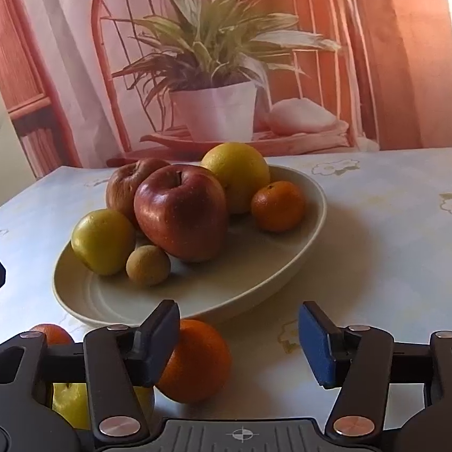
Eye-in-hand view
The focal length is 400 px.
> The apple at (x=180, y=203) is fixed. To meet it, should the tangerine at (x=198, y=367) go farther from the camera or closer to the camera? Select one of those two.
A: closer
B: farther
B: farther
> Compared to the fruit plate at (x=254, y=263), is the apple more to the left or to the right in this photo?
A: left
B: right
A: left
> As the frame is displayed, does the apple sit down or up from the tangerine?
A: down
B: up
B: up
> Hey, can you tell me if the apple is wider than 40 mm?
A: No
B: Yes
B: Yes
